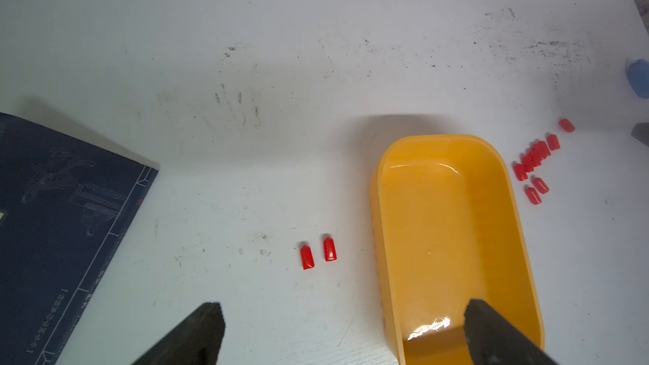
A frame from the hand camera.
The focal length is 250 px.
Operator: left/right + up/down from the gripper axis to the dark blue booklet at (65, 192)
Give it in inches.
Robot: left 10.4, down 1.5
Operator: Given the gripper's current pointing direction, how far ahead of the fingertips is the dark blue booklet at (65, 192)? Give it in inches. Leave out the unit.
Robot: 5.6
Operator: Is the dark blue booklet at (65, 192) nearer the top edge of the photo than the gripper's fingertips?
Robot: yes
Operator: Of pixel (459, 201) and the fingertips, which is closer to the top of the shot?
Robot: pixel (459, 201)
